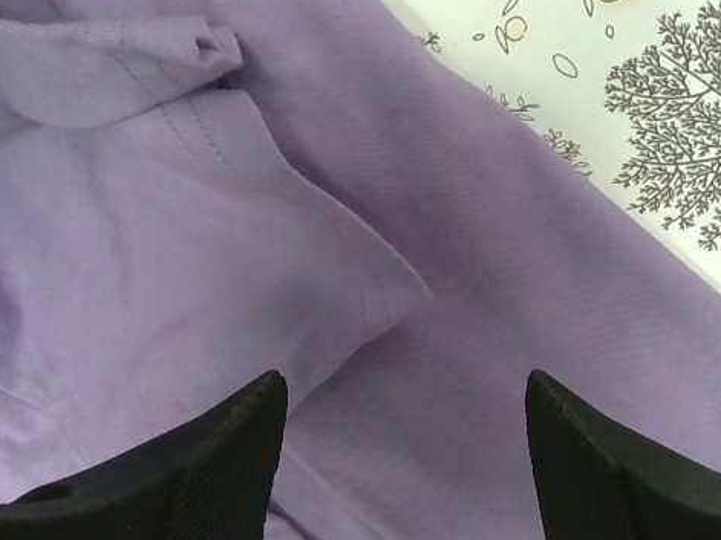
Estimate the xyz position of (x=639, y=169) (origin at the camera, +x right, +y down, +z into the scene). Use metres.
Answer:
(0.074, -0.027, 0.156)

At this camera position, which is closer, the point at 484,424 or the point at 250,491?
the point at 250,491

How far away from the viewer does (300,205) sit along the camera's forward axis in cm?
15.5

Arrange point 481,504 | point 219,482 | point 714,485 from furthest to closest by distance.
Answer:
point 481,504, point 219,482, point 714,485

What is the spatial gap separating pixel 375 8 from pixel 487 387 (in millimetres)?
105

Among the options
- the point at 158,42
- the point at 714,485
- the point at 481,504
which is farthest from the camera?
the point at 481,504

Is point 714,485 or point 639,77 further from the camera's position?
point 639,77

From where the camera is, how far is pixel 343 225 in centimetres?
15.2

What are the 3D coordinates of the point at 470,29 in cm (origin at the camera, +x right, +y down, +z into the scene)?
(3.0, -6.4, 16.3)

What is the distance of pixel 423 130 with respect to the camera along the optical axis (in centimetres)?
15.7

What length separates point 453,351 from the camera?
0.168 metres

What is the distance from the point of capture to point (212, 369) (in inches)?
6.68

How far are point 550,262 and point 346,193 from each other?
0.191ft

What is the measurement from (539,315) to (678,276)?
0.038 m

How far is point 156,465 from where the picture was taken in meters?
0.088

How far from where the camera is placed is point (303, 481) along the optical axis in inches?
7.24

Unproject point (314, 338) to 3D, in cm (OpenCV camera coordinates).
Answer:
(-1.2, 1.8, 15.9)

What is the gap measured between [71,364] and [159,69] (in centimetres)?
9.1

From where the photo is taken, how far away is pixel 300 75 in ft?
0.532

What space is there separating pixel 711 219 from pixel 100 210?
168 millimetres

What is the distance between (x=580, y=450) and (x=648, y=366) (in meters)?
0.076

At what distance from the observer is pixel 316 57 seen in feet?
0.525

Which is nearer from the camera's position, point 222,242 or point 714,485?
point 714,485
